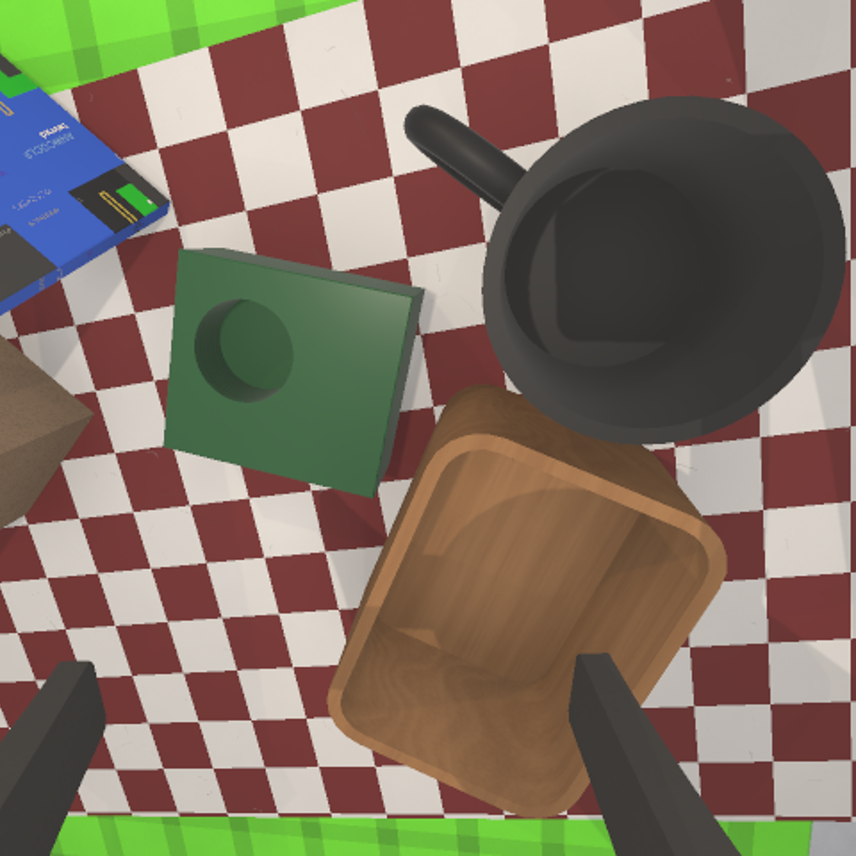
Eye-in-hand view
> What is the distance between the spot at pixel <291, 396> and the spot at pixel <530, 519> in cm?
10.5
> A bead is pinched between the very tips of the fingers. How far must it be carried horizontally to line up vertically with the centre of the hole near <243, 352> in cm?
7.0
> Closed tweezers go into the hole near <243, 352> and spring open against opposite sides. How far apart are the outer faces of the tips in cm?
3.5
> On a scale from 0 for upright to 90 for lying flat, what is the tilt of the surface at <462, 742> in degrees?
0
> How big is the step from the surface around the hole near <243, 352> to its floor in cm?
2.1
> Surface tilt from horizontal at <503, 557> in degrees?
0
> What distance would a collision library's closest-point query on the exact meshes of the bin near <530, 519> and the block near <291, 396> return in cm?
1.1
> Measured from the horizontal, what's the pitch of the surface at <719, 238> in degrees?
85
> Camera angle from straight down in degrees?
17
